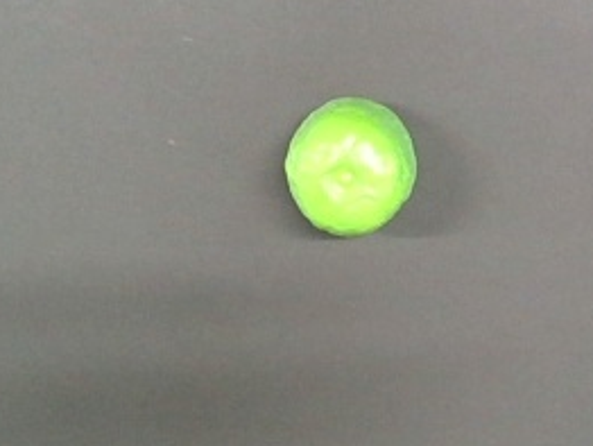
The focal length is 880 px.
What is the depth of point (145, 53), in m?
0.53
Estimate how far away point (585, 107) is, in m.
0.53
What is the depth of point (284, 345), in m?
0.55
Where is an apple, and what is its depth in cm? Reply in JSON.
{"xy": [347, 168], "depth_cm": 45.3}
